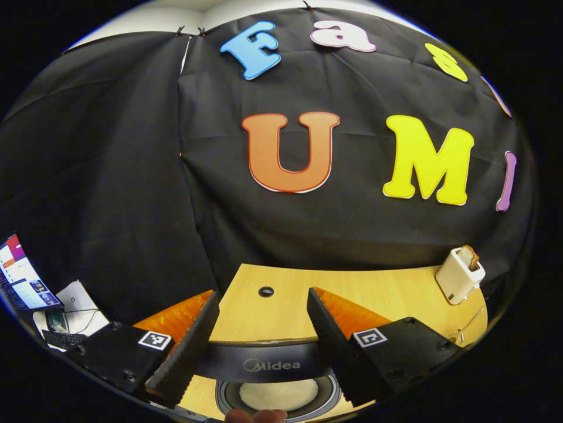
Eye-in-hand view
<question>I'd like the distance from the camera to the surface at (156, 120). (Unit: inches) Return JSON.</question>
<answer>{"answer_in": 21.1}</answer>
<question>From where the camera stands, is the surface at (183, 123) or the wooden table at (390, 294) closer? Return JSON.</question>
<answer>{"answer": "wooden table at (390, 294)"}</answer>
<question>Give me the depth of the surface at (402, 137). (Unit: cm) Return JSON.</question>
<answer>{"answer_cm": 42.2}</answer>
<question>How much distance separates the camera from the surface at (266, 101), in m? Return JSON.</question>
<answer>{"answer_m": 0.548}</answer>
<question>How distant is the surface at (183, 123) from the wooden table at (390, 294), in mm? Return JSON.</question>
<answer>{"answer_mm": 1101}</answer>
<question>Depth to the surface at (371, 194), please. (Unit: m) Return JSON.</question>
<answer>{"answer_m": 0.536}</answer>
